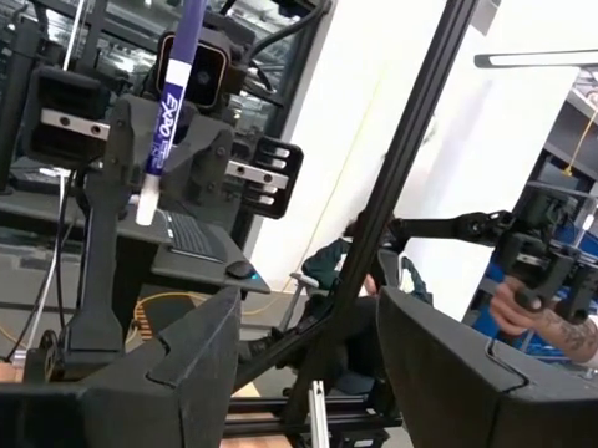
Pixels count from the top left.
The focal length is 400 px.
For this image, is the camera closer to pixel (475, 44) or not, when compared with pixel (446, 45)? Return a boolean. Answer: False
Nearer to camera: pixel (437, 138), or pixel (151, 310)? Answer: Pixel (151, 310).
So how far is pixel (151, 310) from pixel (475, 44) (meters)? Answer: 2.63 m.
How far does pixel (323, 62) lie from the point of view of this shot (meters)? Answer: 2.90 m.
For this image, determine the depth of pixel (490, 50). Report lengths in meters. Answer: 2.58 m.
Is pixel (317, 181) in excess of 4.9 m from the lens? Return a boolean. Answer: False
Any idea how far pixel (446, 45) is from pixel (323, 62) (meters)? Answer: 2.48 m.
